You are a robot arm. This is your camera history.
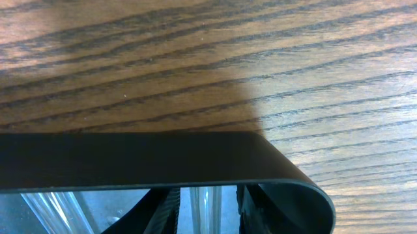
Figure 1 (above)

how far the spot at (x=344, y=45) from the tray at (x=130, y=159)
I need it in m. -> The estimated distance from the tray at (x=130, y=159) to the spot at (x=344, y=45) is 0.096 metres.
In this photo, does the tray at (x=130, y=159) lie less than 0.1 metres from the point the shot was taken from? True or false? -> True.
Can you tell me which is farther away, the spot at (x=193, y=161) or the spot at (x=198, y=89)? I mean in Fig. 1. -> Of the two, the spot at (x=193, y=161) and the spot at (x=198, y=89), the farther is the spot at (x=198, y=89).
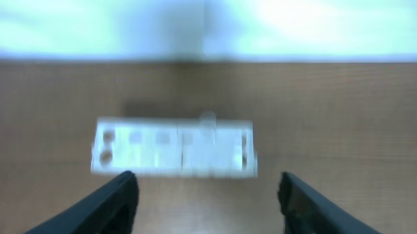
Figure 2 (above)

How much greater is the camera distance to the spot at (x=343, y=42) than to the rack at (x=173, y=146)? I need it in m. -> From the camera, the spot at (x=343, y=42) is more distant than the rack at (x=173, y=146) by 0.110 metres.
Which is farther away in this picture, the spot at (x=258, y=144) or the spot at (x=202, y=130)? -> Between the spot at (x=258, y=144) and the spot at (x=202, y=130), the one lying at greater depth is the spot at (x=258, y=144).
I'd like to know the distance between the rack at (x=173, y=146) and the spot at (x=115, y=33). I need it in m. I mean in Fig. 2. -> From the rack at (x=173, y=146) to the spot at (x=115, y=33) it is 0.208 metres.
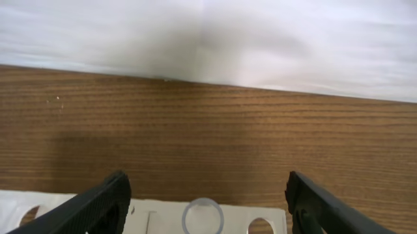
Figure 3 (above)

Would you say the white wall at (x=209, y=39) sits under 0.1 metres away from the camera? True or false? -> False.
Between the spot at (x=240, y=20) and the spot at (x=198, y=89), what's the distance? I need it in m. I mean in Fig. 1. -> In the real scene, the spot at (x=240, y=20) and the spot at (x=198, y=89) are separated by 0.032 metres, point to point.
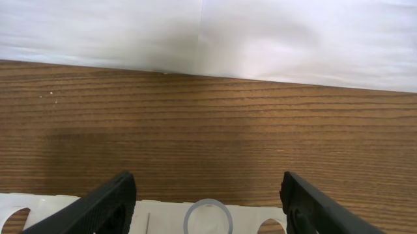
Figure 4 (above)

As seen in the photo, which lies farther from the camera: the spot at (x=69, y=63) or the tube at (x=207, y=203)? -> Looking at the spot at (x=69, y=63) and the tube at (x=207, y=203), the one further back is the spot at (x=69, y=63).
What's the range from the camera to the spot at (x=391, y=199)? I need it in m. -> The range from the camera to the spot at (x=391, y=199) is 0.216 metres.
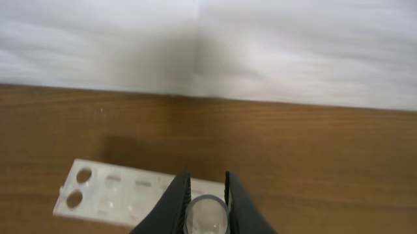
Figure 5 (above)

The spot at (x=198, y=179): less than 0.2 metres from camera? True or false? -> False.
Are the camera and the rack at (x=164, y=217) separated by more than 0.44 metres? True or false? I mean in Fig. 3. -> False.
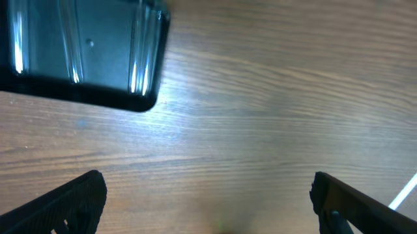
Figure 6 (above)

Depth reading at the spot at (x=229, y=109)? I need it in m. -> Measured from the camera, the spot at (x=229, y=109) is 0.326 metres away.
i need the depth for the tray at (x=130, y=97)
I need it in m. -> The range from the camera to the tray at (x=130, y=97) is 0.288 metres.
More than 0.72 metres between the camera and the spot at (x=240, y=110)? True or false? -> False.
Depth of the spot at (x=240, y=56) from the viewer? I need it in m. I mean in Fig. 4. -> The photo places the spot at (x=240, y=56) at a depth of 0.229 metres.
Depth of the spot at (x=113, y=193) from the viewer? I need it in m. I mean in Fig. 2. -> Along the camera's viewing axis, the spot at (x=113, y=193) is 0.075 metres out.
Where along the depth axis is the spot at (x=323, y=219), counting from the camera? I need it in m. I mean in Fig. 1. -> From the look of it, the spot at (x=323, y=219) is 0.071 metres from the camera.
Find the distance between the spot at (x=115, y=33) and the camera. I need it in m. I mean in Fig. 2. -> The spot at (x=115, y=33) is at a depth of 0.321 metres.
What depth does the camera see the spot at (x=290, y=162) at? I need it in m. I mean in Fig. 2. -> In camera coordinates, the spot at (x=290, y=162) has a depth of 0.321 metres.
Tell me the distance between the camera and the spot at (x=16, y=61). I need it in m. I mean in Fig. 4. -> The range from the camera to the spot at (x=16, y=61) is 0.230 metres.
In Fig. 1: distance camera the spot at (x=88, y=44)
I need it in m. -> The camera is separated from the spot at (x=88, y=44) by 0.082 metres.
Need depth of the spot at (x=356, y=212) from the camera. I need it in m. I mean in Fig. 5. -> The spot at (x=356, y=212) is at a depth of 0.316 metres.
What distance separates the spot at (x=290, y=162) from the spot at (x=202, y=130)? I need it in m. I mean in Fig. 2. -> The spot at (x=202, y=130) lies at a distance from the spot at (x=290, y=162) of about 0.163 metres.
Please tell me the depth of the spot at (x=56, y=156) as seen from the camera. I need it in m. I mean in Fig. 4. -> The distance between the camera and the spot at (x=56, y=156) comes out to 0.195 metres.
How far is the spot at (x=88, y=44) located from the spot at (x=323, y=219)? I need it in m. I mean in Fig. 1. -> A straight line from the spot at (x=88, y=44) to the spot at (x=323, y=219) would be 0.106 metres long.
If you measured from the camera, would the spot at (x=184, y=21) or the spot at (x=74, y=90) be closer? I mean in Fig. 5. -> The spot at (x=184, y=21) and the spot at (x=74, y=90) differ in depth, and the closer of them is the spot at (x=184, y=21).
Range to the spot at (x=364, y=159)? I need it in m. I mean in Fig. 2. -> The distance between the camera and the spot at (x=364, y=159) comes out to 0.323 metres.
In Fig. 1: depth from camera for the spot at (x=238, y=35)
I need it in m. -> The distance between the camera and the spot at (x=238, y=35) comes out to 0.086 metres.
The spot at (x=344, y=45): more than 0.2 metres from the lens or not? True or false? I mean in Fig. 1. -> False.
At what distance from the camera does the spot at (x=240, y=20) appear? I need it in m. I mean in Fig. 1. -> The camera sees the spot at (x=240, y=20) at a depth of 0.083 metres.
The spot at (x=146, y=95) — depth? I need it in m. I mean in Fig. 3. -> Measured from the camera, the spot at (x=146, y=95) is 0.245 metres away.
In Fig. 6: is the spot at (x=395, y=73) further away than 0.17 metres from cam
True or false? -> True.
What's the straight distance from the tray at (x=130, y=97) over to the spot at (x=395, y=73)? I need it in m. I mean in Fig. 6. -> The tray at (x=130, y=97) and the spot at (x=395, y=73) are 0.430 metres apart.
